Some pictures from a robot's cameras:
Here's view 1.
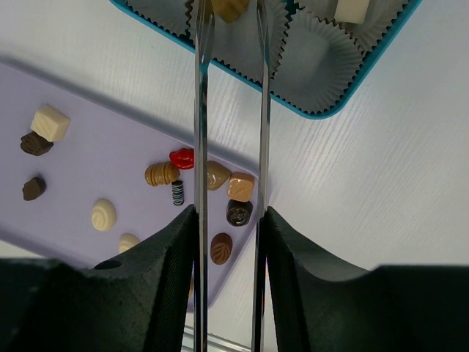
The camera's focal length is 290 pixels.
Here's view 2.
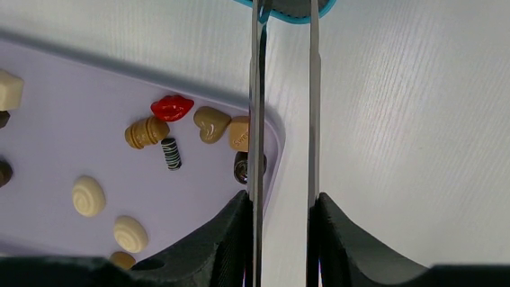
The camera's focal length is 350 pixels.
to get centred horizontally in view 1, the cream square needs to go right.
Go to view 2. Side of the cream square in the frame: left.
